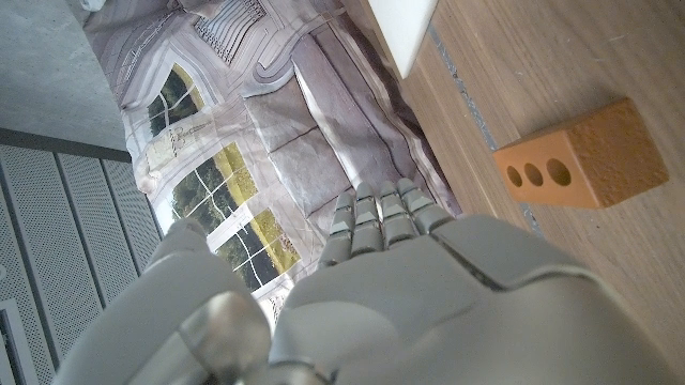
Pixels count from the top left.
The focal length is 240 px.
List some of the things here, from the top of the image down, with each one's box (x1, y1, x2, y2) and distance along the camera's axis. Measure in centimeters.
white board: [369, 0, 437, 78]; 39.2 cm
orange brick: [493, 98, 669, 207]; 15.2 cm

